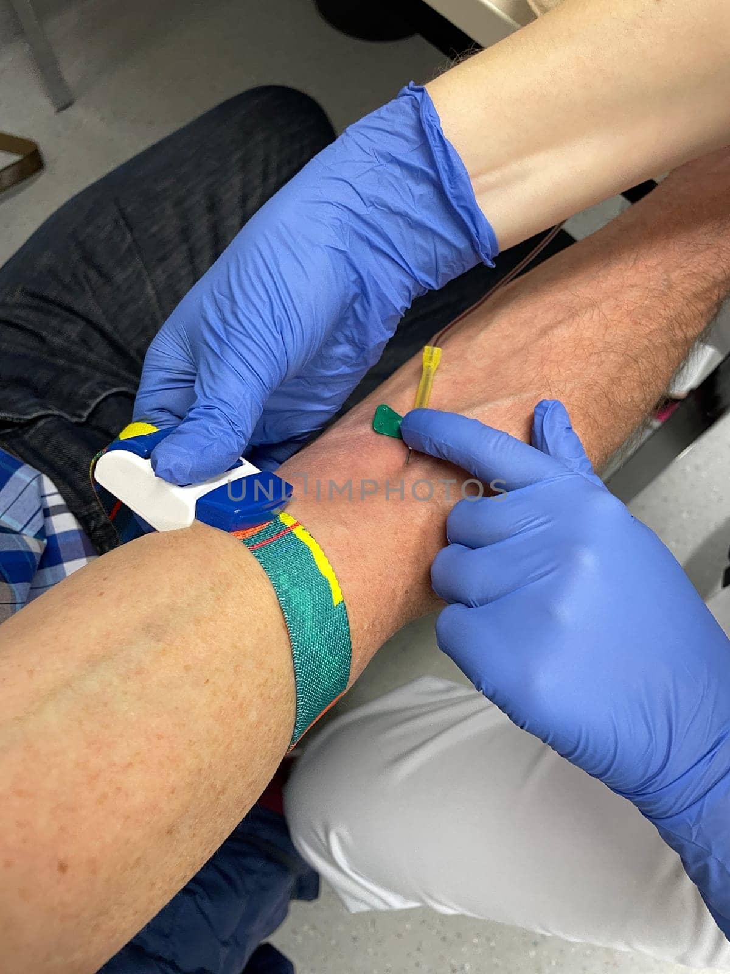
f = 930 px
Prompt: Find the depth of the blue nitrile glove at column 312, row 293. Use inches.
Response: 15.8 inches

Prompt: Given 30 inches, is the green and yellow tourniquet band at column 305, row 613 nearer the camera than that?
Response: Yes

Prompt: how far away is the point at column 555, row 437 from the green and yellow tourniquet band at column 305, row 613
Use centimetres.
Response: 14.0 centimetres

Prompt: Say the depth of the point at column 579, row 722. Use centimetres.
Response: 36.6 centimetres

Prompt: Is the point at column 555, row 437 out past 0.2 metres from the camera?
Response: Yes

